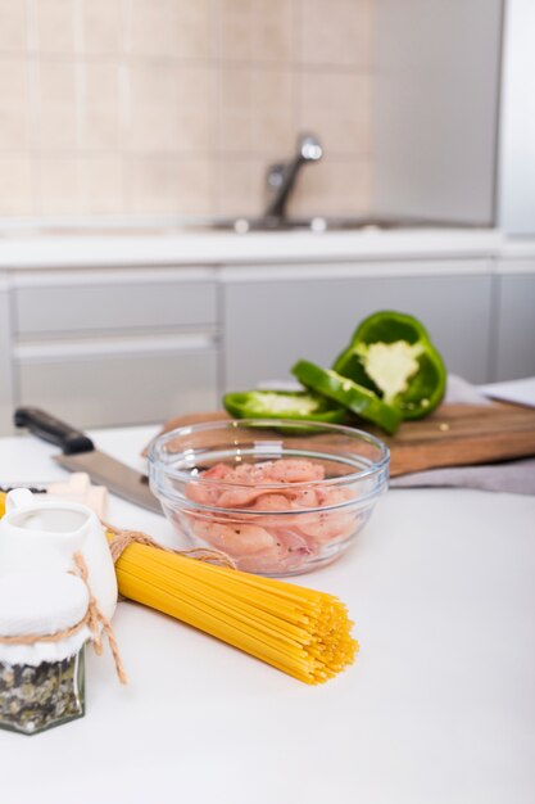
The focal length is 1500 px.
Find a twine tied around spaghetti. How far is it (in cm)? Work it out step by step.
Position in the image: (149, 542)
Edges: (104, 527), (235, 564)
Apparent span = sqrt((235 - 104)^2 + (564 - 527)^2) = 136 px
Real span: about 8.2 cm
Depth = focal length * real span / apparent span = 1500 * 8.2 / 136 = 90.4 cm
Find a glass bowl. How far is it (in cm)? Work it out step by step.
Position in the image: (270, 488)
Edges: (152, 483), (380, 493)
Apparent span = sqrt((380 - 152)^2 + (493 - 483)^2) = 228 px
Real span: about 14.7 cm
Depth = focal length * real span / apparent span = 1500 * 14.7 / 228 = 96.7 cm
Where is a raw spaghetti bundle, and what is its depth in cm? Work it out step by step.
Position in the image: (243, 610)
Edges: (117, 559), (353, 654)
Apparent span = sqrt((353 - 117)^2 + (654 - 559)^2) = 254 px
Real span: about 14.2 cm
Depth = focal length * real span / apparent span = 1500 * 14.2 / 254 = 83.9 cm
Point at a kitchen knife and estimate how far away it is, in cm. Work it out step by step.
Position in the image: (87, 457)
Edges: (17, 409), (161, 507)
Apparent span = sqrt((161 - 17)^2 + (507 - 409)^2) = 174 px
Real span: about 14.0 cm
Depth = focal length * real span / apparent span = 1500 * 14.0 / 174 = 120.7 cm
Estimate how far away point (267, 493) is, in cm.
94.4
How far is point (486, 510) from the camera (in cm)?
110.5
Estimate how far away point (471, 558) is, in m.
1.00
